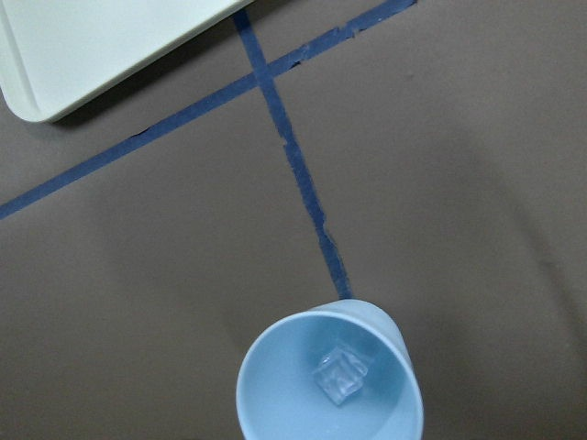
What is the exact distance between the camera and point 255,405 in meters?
0.190

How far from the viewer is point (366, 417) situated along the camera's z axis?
0.225m

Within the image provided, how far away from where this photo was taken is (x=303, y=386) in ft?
0.744

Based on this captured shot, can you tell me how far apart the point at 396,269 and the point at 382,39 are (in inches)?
5.24

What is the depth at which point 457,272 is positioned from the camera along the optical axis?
235mm

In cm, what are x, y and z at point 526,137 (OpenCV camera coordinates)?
(12.4, -4.3, 22.5)

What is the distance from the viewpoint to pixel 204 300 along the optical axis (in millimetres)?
278

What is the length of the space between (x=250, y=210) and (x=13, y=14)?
0.245 m

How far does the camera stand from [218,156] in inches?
10.82

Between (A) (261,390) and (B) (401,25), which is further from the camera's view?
(B) (401,25)

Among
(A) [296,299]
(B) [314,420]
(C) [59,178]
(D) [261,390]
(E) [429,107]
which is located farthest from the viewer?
(C) [59,178]

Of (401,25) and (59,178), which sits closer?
(401,25)

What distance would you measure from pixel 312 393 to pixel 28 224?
245mm

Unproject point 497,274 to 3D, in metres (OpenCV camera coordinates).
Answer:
(0.110, 0.030, 0.230)

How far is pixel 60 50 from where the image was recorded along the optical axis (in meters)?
0.308

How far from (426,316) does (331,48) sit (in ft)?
0.548

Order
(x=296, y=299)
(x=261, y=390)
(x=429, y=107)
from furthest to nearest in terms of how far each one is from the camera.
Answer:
(x=296, y=299) > (x=429, y=107) > (x=261, y=390)

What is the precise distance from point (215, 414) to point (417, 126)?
0.219 m

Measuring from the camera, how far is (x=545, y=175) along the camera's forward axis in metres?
0.223

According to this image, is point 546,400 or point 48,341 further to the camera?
point 48,341

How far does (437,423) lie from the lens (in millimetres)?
238

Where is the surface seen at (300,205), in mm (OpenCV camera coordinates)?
(3, -8, 260)

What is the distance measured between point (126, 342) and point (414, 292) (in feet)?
0.648
